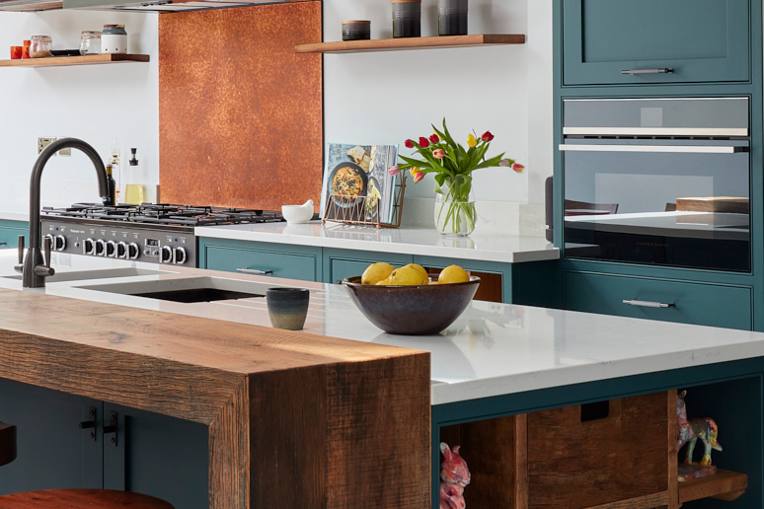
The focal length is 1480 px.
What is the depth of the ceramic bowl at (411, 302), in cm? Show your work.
Edge pixels: (345, 288), (476, 291)
Physical span ~ 24.5 cm
Span in pixels = sqrt((476 - 345)**2 + (291 - 288)**2) = 131 px
Depth = focal length * physical span / span in pixels = 1480 * 24.5 / 131 = 276.8 cm
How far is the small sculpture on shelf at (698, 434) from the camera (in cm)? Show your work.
Edge pixels: (683, 392), (684, 478)
Physical span ~ 16.2 cm
Span in pixels = sqrt((684 - 683)**2 + (478 - 392)**2) = 86 px
Depth = focal length * physical span / span in pixels = 1480 * 16.2 / 86 = 278.8 cm
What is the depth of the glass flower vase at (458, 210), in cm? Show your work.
Edge pixels: (457, 179), (456, 243)
Physical span ~ 24.0 cm
Span in pixels = sqrt((457 - 456)**2 + (243 - 179)**2) = 64 px
Depth = focal length * physical span / span in pixels = 1480 * 24.0 / 64 = 555.0 cm
